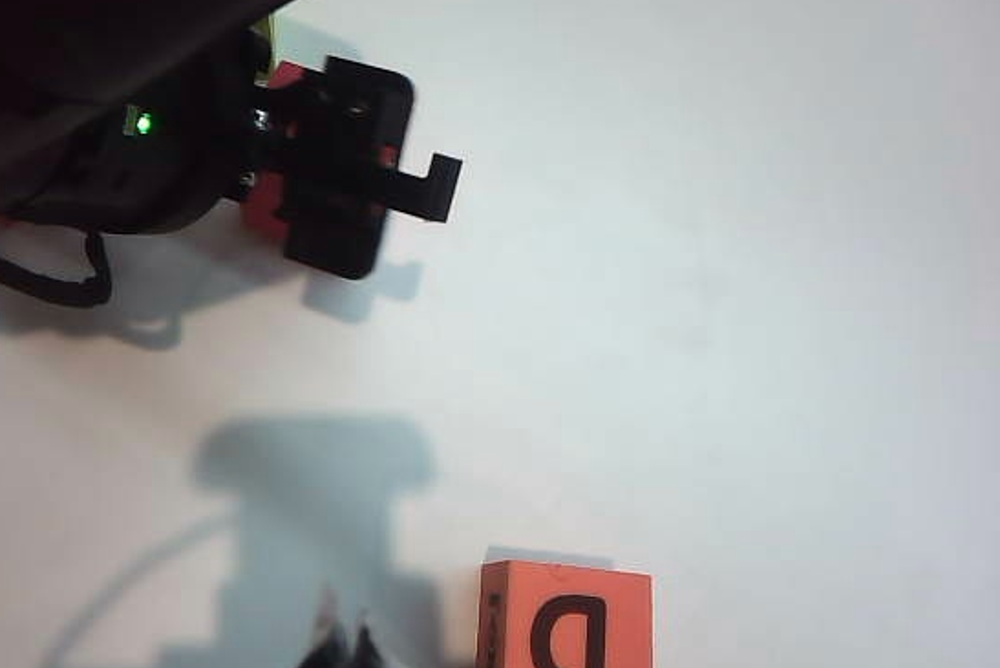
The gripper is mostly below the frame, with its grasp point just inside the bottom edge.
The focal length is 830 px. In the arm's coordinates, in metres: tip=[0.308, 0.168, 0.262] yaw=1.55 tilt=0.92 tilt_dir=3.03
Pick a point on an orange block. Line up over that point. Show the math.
Orange block: pixel (567, 632)
Where the gripper would land: (329, 644)
Offset right in the picture: about 0.078 m
Offset up in the picture: about 0.006 m
Picture right, in the arm's axes = (cos(yaw), sin(yaw)) = (cos(1.55), sin(1.55)) = (0.021, 1.000)
Picture up, in the arm's axes = (-sin(yaw), cos(yaw)) = (-1.000, 0.021)
Move = offset right * picture right + offset up * picture up = 0.078 * (0.021, 1.000) + 0.006 * (-1.000, 0.021) = (-0.004, 0.078) m
Target = tip + move = (0.308, 0.168) + (-0.004, 0.078) = (0.304, 0.246) m
Distance to move = sqrt((-0.004)^2 + 0.078^2) = 0.078 m
Lined up before moving (within 0.02 m)? 0.078 >= 0.02, so no
